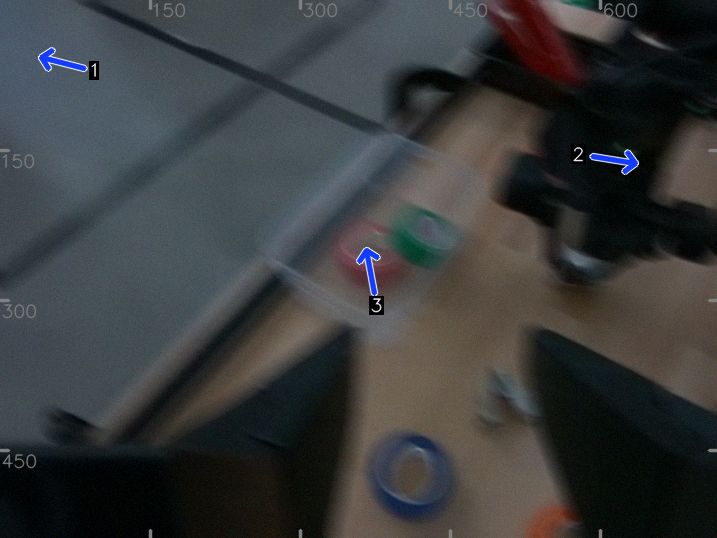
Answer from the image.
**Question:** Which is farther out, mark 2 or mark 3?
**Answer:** mark 3

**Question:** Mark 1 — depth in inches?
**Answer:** 98.6 inches

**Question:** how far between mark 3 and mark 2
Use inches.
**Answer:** 10.5 inches

